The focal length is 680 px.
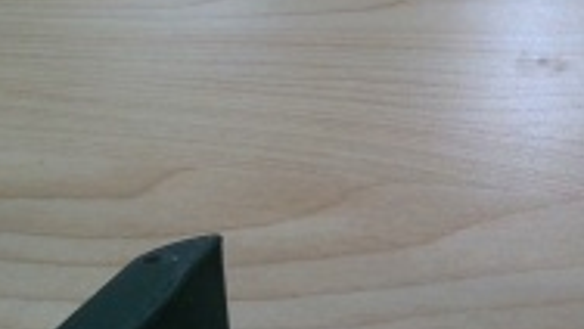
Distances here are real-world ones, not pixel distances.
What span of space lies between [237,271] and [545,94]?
0.361 ft

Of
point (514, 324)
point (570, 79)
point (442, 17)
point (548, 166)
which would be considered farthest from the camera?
point (442, 17)

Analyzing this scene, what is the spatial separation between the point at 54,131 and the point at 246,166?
62 mm

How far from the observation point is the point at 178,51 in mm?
245

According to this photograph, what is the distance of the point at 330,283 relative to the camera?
0.16 metres

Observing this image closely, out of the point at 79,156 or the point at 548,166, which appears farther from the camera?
the point at 79,156

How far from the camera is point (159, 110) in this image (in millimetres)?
222

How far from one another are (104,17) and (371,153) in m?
0.12

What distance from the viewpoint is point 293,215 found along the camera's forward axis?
0.18 metres

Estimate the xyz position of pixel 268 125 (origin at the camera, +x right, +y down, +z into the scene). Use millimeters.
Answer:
(-6, -11, 211)

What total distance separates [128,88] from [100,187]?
4.6cm

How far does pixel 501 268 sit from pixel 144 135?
0.11 metres

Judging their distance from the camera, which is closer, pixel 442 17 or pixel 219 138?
pixel 219 138

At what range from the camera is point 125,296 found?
3.18 inches

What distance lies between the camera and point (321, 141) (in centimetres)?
20.2

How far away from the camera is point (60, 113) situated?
0.746ft

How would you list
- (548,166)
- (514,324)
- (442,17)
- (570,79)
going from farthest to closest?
(442,17) > (570,79) > (548,166) > (514,324)

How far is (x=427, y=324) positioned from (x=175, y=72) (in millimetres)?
128

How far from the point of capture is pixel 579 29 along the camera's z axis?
0.749 feet

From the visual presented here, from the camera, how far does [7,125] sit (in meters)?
0.23

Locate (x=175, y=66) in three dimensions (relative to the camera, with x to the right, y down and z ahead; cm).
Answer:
(-3.7, -3.2, 23.9)

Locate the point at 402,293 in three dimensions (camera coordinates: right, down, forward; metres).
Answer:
(0.026, 0.031, 0.158)
